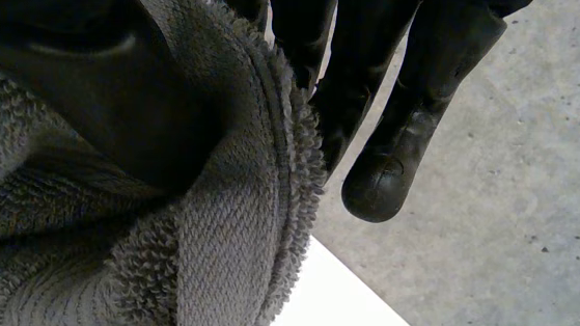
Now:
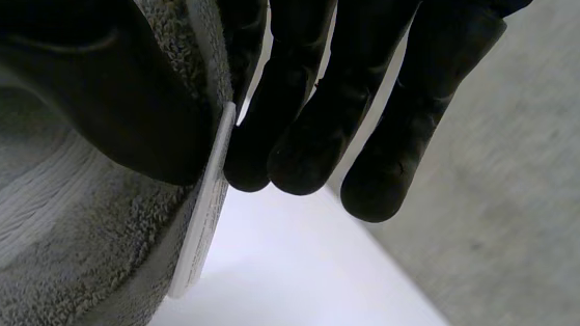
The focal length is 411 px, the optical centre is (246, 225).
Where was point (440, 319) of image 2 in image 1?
[340, 265]
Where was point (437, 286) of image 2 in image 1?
[333, 233]
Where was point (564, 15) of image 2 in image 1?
out of view
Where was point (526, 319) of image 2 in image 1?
[413, 250]
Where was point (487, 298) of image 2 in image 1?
[379, 237]
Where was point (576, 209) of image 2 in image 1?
[446, 142]
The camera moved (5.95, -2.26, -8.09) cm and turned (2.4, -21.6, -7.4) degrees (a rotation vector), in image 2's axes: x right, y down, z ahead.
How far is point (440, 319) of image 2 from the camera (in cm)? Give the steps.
Match in image 1: (340, 265)
Lens distortion: small
With the camera's turn undone = (340, 265) rotated by (-2.4, 21.6, 7.4) degrees = (520, 317)
Parallax in x = 520 − 440 = 80 px
Pixels from centre = 520 − 246 = 274 px
Depth = (focal length × move right − pixels from centre × move ahead) ÷ parallax = (411 × 5.95 − 274 × (-8.09)) ÷ 80 = (2445.45 − (-2216.66)) ÷ 80 = 4662.11 ÷ 80 = 58.3 cm
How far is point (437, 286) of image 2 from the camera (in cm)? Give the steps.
Match in image 1: (333, 233)
Lens distortion: small
With the camera's turn undone = (333, 233) rotated by (-2.4, 21.6, 7.4) degrees = (515, 278)
Parallax in x = 515 − 437 = 78 px
Pixels from centre = 515 − 246 = 269 px
Depth = (focal length × move right − pixels from centre × move ahead) ÷ parallax = (411 × 5.95 − 269 × (-8.09)) ÷ 78 = (2445.45 − (-2176.21)) ÷ 78 = 4621.66 ÷ 78 = 59.3 cm
